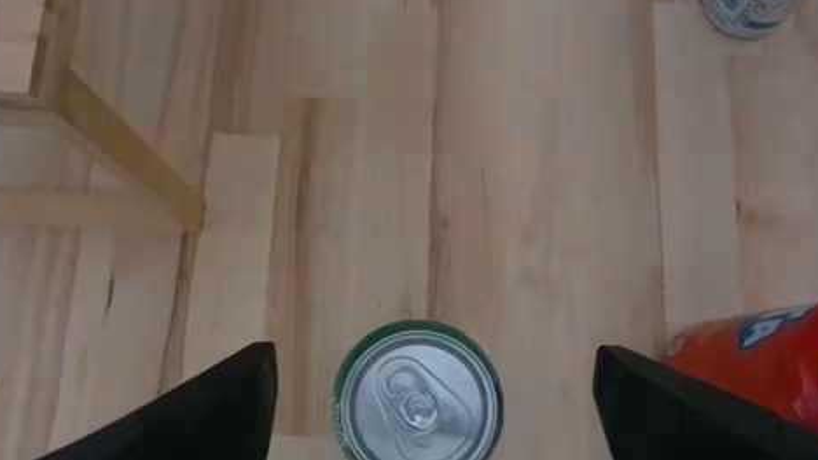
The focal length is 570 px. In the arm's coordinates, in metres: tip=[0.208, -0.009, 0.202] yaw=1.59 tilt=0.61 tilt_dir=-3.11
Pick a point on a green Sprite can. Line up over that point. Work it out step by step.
Green Sprite can: at (416, 403)
Going straight down, the gripper lands at: (431, 400)
Error right in the image ~ -0.005 m
Error up in the image ~ -0.001 m
Image right, in the arm's axes = (cos(yaw), sin(yaw)) = (cos(1.59), sin(1.59)) = (-0.019, 1.000)
Image up, in the arm's axes = (-sin(yaw), cos(yaw)) = (-1.000, -0.019)
Move = error right * image right + error up * image up = -0.005 * (-0.019, 1.000) + (-0.001) * (-1.000, -0.019) = (0.001, -0.005) m
New position = tip + move = (0.208, -0.009) + (0.001, -0.005) = (0.209, -0.014) m
Length of the move = sqrt(0.001**2 + (-0.005)**2) = 0.005 m
Already lined up (within 0.02 m)? 0.005 < 0.02, so yes
